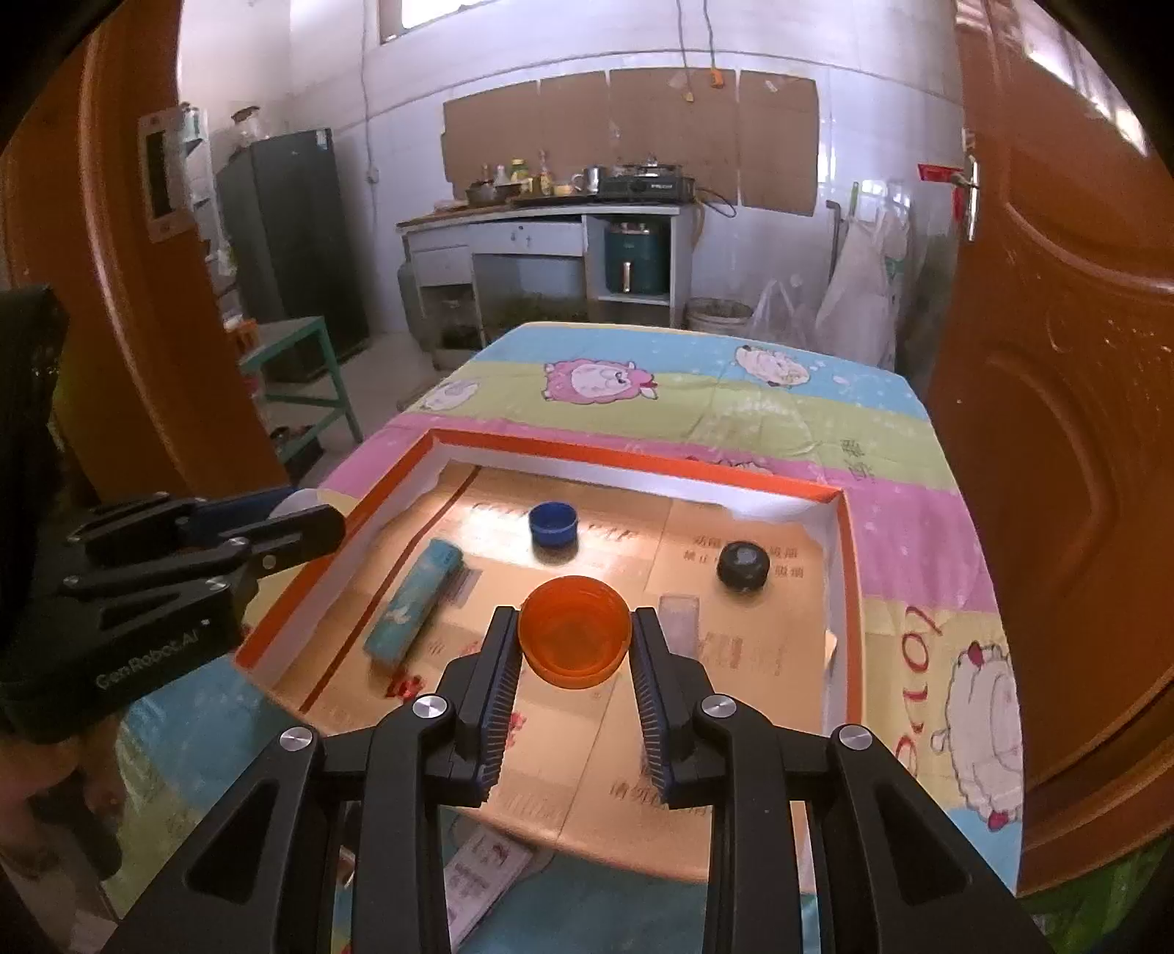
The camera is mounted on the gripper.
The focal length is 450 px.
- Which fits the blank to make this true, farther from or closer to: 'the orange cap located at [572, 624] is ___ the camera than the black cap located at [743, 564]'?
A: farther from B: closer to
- B
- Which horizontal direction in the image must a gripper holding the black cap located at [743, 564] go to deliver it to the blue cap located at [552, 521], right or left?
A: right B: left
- B
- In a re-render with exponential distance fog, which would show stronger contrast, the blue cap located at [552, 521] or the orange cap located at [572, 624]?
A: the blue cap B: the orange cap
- B
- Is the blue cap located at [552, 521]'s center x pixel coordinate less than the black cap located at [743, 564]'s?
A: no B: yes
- B
